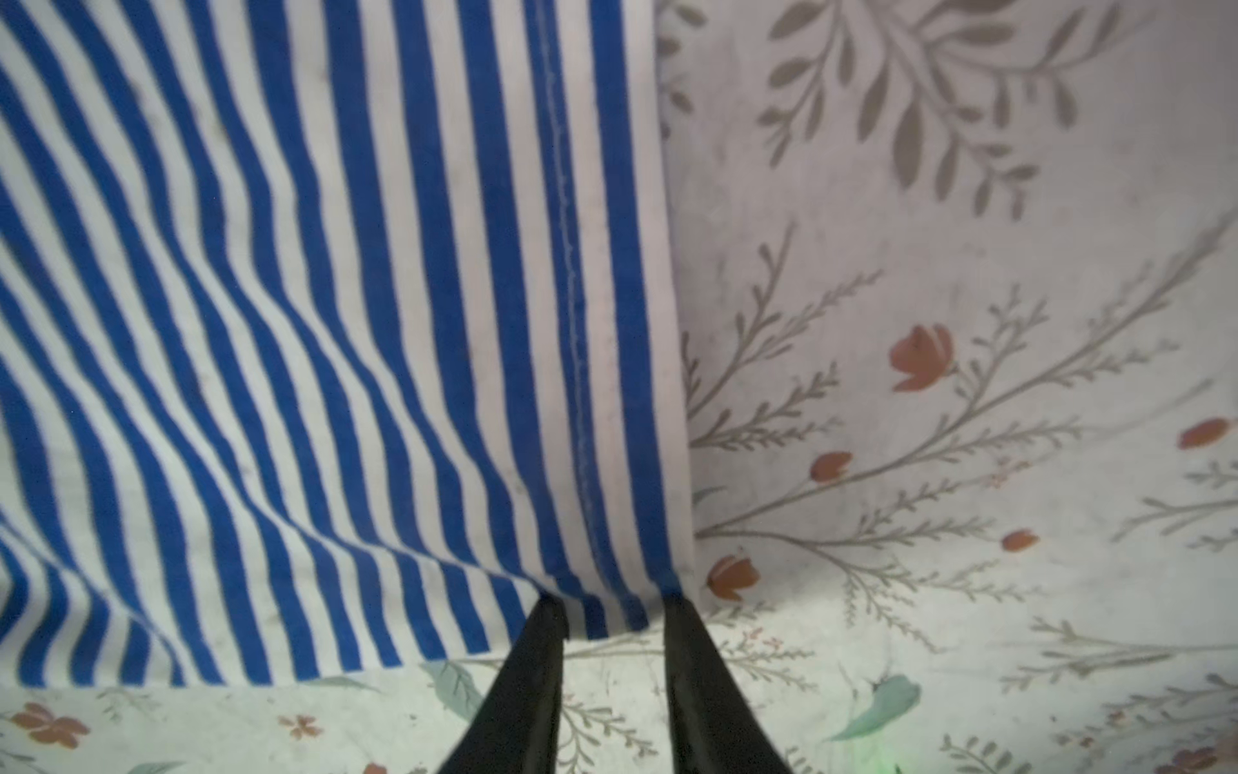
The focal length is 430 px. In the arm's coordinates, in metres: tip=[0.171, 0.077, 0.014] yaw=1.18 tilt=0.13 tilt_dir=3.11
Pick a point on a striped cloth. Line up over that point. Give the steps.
Striped cloth: pixel (342, 396)
Going straight down, the gripper lands at: (611, 611)
Offset right in the picture ~ -0.049 m
Offset up in the picture ~ 0.049 m
Picture right, in the arm's axes = (cos(yaw), sin(yaw)) = (cos(1.18), sin(1.18)) = (0.381, 0.925)
Picture up, in the arm's axes = (-sin(yaw), cos(yaw)) = (-0.925, 0.381)
Move = offset right * picture right + offset up * picture up = -0.049 * (0.381, 0.925) + 0.049 * (-0.925, 0.381) = (-0.064, -0.027) m
Target = tip + move = (0.171, 0.077) + (-0.064, -0.027) = (0.107, 0.050) m
Length of the move = sqrt((-0.064)**2 + (-0.027)**2) = 0.069 m
Lined up before moving (within 0.02 m)? 0.069 >= 0.02, so no
